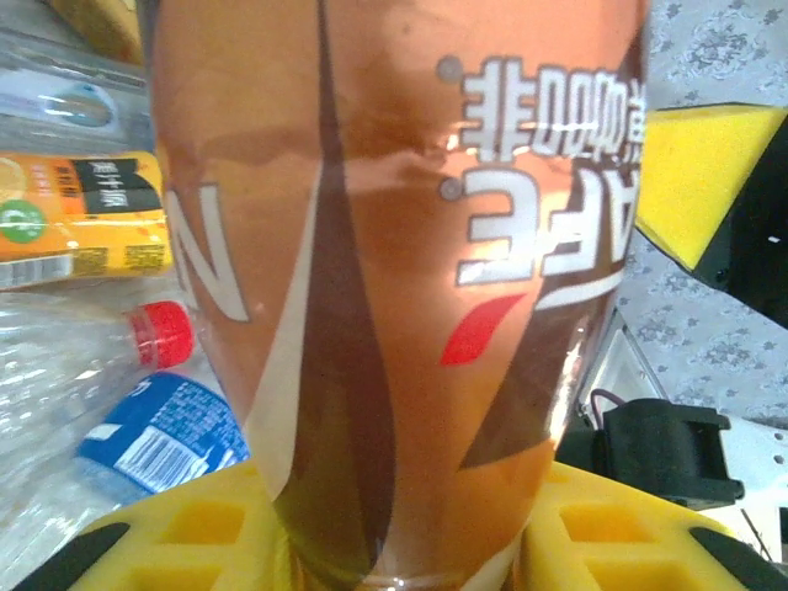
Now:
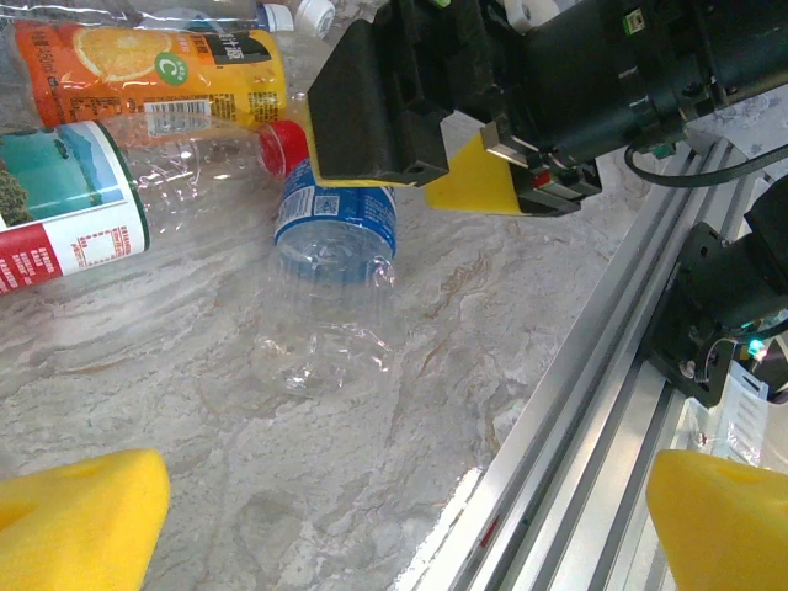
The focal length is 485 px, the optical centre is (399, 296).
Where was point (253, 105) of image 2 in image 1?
[130, 257]
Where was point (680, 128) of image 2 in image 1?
moved
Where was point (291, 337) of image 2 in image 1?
hidden
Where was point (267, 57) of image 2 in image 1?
[160, 207]
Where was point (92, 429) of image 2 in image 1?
out of view
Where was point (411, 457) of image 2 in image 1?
out of view
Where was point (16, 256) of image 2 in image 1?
out of view
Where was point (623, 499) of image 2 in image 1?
out of view
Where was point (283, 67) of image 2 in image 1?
hidden
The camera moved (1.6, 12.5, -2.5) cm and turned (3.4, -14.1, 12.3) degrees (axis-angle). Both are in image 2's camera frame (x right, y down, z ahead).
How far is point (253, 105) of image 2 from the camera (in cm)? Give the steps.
In image 1: (130, 257)
Lens distortion: small
With the camera's turn undone = (130, 257) rotated by (-3.4, 14.1, -12.3) degrees = (270, 329)
Disparity in y = 329 - 105 = 224 px
Pixels from centre = 329 - 296 = 33 px
Depth = (focal length * move down - pixels from centre * move ahead) / disparity = (485 * 12.5 - 33 * (-2.5)) / 224 = (6062.5 - (-82.5)) / 224 = 6145 / 224 = 27.4 cm
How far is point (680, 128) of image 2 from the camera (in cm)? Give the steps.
In image 1: it moved, so can't triangulate
Estimated depth: about 16.7 cm
